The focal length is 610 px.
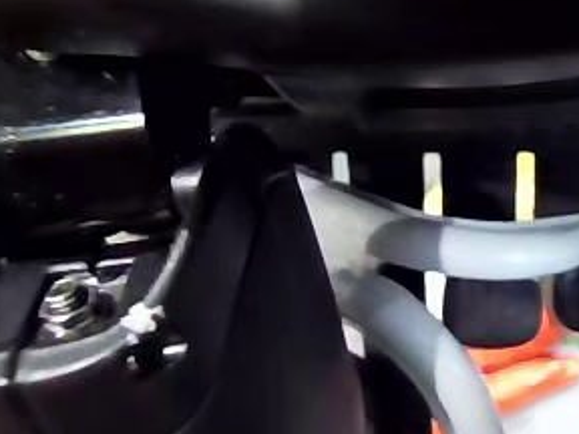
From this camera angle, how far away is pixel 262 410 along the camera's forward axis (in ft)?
0.183

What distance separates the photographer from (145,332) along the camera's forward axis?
0.046 m

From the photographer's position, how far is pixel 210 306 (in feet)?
0.166

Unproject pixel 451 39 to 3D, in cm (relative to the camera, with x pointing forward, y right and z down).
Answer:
(5.6, 1.5, -1.7)

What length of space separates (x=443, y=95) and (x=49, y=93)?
0.130 ft

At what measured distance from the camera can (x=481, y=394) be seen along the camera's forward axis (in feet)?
0.297

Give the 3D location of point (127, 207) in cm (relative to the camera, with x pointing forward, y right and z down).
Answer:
(5.7, -1.4, -0.1)

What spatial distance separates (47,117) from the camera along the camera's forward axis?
55 millimetres

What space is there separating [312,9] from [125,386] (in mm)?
34

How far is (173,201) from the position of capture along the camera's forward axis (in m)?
0.056

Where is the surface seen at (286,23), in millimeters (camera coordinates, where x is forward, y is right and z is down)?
(54, 0, -17)

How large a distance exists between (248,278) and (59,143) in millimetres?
19

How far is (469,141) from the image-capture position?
0.077 meters

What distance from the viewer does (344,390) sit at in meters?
0.070

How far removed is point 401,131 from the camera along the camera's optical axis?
0.074 metres

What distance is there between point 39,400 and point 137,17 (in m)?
0.031
